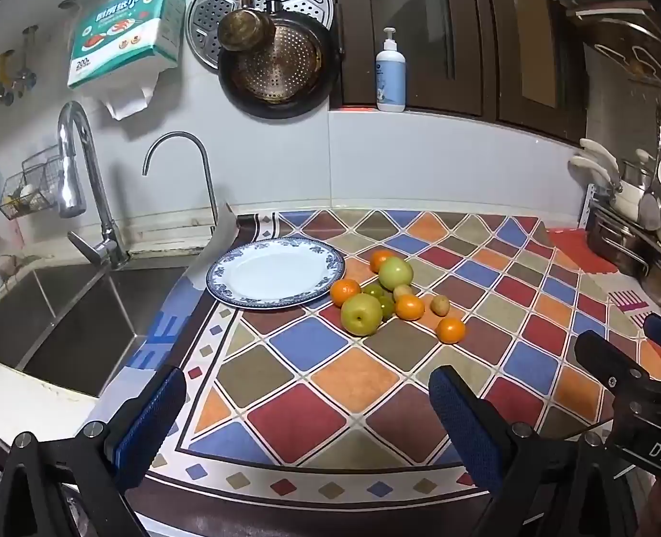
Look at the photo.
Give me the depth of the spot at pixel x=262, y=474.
Close to 19.1 centimetres.
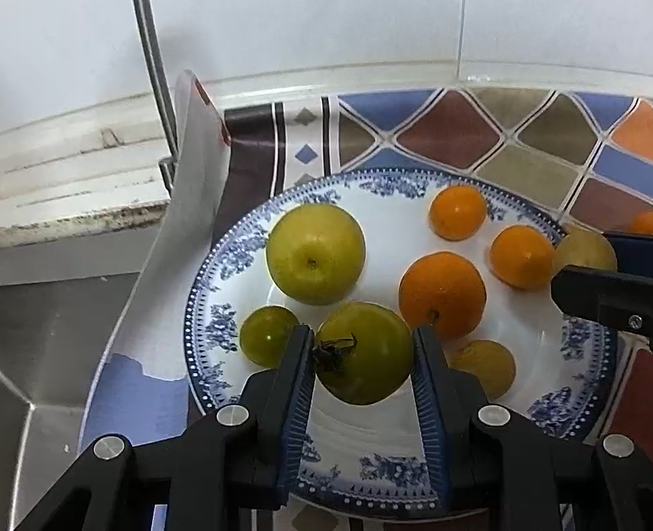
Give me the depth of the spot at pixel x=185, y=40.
Close to 27.7 centimetres.
